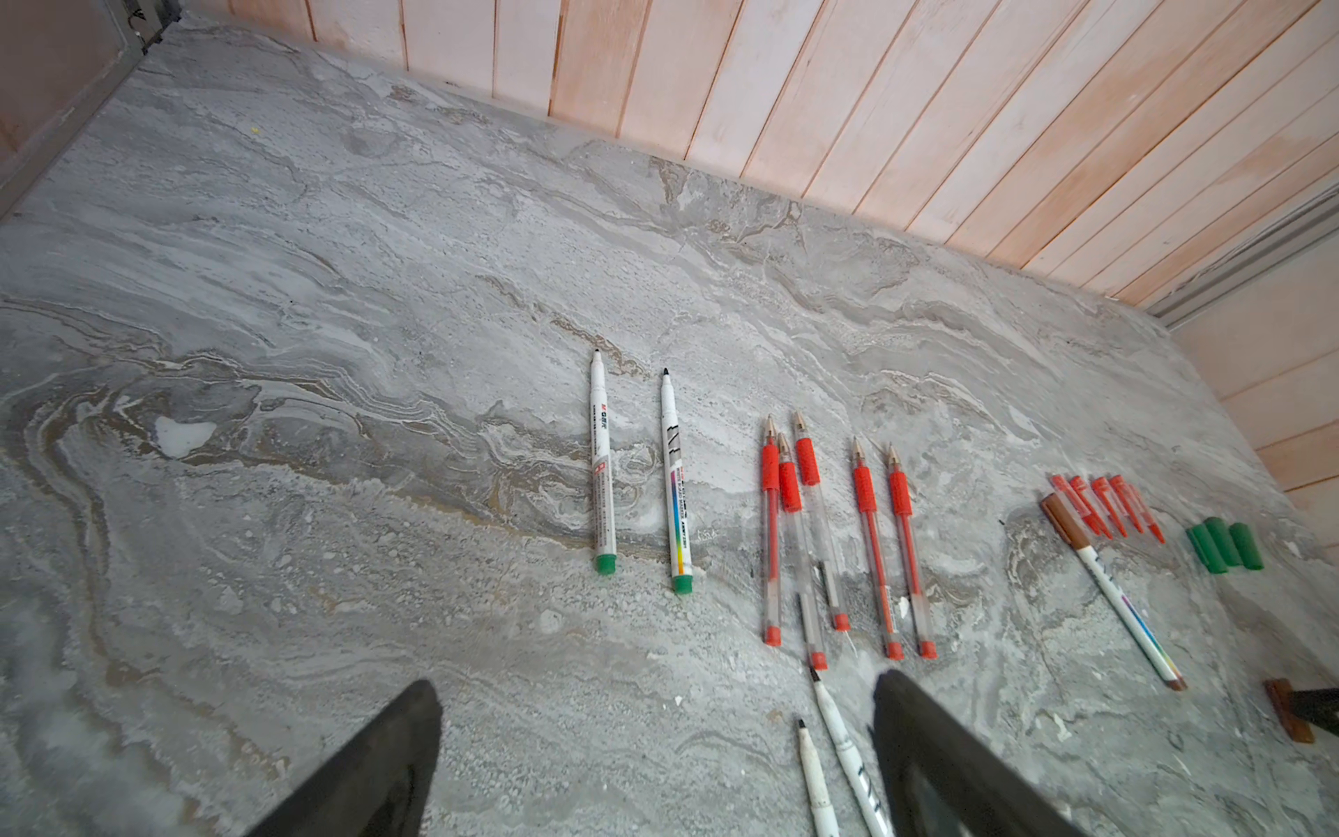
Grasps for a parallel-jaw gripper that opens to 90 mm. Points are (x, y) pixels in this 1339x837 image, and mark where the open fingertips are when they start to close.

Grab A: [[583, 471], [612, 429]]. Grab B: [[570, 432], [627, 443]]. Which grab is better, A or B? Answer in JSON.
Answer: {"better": "B", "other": "slips"}

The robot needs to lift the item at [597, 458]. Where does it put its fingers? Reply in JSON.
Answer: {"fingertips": [[570, 448], [625, 451]]}

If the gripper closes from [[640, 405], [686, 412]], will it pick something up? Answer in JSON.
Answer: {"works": false, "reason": "off_balance"}

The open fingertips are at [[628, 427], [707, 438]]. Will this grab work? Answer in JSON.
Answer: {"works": true}

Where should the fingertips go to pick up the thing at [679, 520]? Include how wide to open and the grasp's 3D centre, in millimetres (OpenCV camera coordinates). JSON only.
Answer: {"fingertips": [[632, 478], [708, 480]], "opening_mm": 48, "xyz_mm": [9, 26, 277]}

